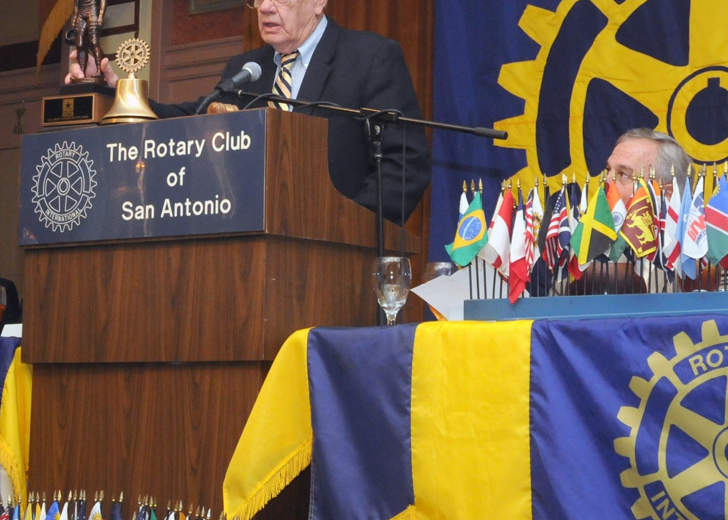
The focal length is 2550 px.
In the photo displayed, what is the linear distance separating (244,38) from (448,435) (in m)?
7.20

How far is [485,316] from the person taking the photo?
4.63 metres

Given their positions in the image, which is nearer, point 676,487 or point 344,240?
point 676,487

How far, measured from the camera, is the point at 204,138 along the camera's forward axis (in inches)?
194

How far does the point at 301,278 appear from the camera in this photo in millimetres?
4937

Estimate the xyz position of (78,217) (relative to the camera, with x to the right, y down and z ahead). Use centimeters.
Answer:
(-58, -9, 520)

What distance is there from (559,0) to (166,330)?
5.05 meters

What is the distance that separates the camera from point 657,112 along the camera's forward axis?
930 centimetres

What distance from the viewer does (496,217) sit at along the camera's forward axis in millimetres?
4722

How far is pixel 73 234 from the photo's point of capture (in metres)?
5.20

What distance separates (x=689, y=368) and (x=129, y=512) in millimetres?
1419

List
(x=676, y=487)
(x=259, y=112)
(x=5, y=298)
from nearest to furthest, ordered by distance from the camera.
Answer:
(x=676, y=487) → (x=259, y=112) → (x=5, y=298)

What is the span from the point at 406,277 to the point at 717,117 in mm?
4379

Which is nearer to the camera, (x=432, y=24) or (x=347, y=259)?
(x=347, y=259)

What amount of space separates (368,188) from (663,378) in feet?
5.45

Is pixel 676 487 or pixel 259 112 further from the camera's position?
pixel 259 112

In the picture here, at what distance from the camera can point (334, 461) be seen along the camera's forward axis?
4595 millimetres

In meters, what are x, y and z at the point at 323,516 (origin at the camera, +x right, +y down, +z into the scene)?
(-0.07, 0.46, 4.60)

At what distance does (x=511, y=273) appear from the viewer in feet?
15.2

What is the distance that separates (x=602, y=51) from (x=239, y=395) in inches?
198

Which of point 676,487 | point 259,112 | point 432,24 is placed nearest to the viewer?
point 676,487

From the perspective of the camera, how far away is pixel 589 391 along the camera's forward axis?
4166mm

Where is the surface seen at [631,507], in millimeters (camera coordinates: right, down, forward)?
(423, 392, 4045)
